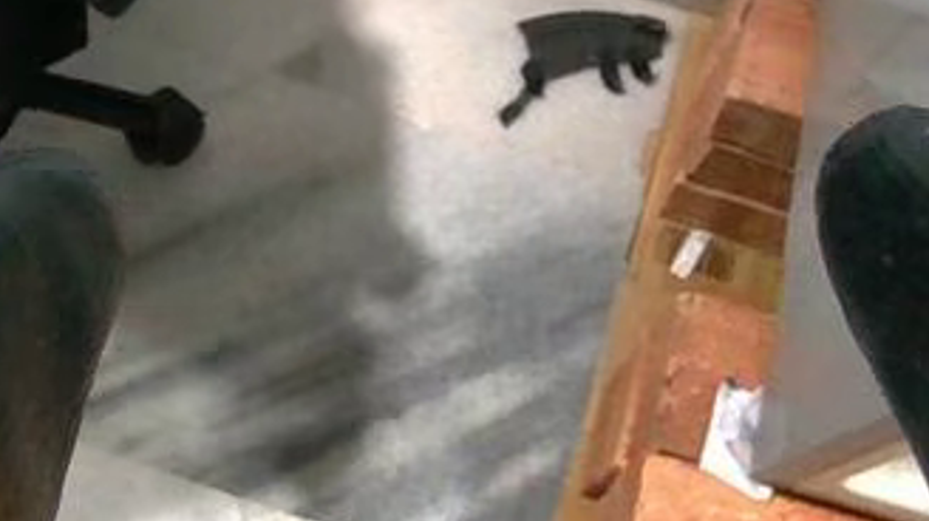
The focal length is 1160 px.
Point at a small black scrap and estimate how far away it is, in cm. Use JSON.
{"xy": [573, 41], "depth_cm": 91.1}
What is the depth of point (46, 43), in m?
0.500
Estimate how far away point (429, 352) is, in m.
0.813
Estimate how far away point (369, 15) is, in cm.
91.5
